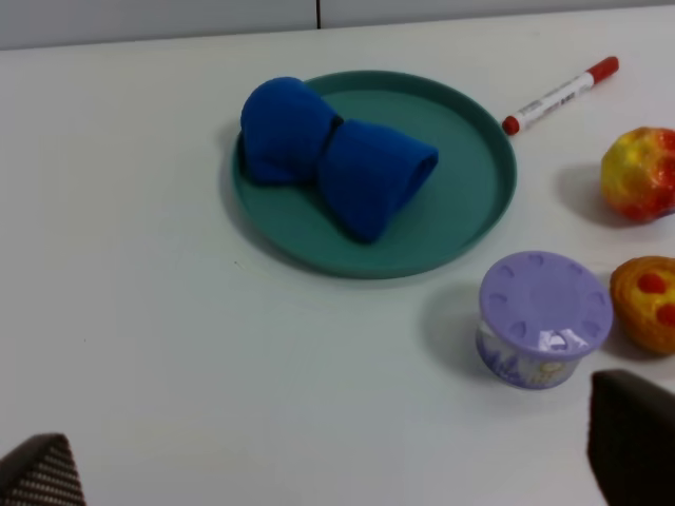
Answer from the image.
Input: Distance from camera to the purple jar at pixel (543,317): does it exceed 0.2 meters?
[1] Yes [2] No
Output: 1
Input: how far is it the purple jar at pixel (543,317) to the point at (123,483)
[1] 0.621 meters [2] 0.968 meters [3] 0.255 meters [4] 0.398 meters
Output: 3
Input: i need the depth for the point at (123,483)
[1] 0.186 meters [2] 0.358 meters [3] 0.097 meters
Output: 2
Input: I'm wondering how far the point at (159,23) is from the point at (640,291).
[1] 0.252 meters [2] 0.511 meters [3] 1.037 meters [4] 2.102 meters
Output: 2
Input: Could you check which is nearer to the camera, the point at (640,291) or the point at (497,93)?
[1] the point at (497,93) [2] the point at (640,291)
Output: 2
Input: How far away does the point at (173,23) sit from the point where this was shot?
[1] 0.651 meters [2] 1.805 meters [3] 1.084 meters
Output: 1
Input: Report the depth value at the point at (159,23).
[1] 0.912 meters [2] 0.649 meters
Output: 2
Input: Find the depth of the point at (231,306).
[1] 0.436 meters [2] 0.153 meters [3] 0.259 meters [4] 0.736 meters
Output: 1
